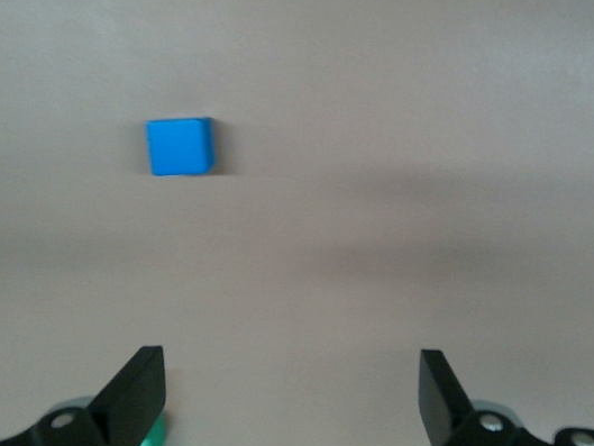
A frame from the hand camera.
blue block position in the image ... (180, 147)
